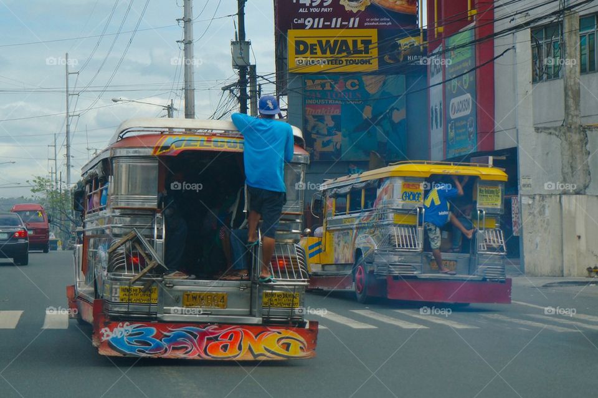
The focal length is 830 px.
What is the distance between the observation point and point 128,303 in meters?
7.99

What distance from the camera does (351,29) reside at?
1555 inches

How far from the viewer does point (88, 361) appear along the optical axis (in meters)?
8.27

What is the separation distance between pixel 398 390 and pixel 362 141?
33516 millimetres

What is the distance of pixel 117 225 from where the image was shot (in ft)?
27.1

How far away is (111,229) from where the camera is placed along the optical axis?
8344 mm

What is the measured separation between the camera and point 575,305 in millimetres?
15273

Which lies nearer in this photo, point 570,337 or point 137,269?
point 137,269

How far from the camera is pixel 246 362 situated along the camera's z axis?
8500mm

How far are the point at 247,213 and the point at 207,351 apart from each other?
152 cm

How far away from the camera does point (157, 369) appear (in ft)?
25.8

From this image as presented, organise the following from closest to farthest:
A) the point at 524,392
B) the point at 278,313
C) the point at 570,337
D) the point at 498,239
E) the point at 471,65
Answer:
1. the point at 524,392
2. the point at 278,313
3. the point at 570,337
4. the point at 498,239
5. the point at 471,65

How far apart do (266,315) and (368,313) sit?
5672 millimetres

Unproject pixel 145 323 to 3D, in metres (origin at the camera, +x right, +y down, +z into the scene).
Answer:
(-1.45, 1.17, 7.86)

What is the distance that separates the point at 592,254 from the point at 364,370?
1555cm

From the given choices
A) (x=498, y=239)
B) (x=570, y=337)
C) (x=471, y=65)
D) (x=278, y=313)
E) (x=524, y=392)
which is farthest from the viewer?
(x=471, y=65)

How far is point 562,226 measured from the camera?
2212 cm

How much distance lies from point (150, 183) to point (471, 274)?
8.10m

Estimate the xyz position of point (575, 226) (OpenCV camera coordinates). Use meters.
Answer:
(7.33, 0.73, 22.02)

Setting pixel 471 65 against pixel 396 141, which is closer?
pixel 471 65

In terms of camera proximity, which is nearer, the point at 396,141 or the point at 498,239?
the point at 498,239

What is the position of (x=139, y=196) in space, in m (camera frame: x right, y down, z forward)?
(-1.58, -0.02, 8.24)

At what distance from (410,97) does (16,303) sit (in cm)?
2898
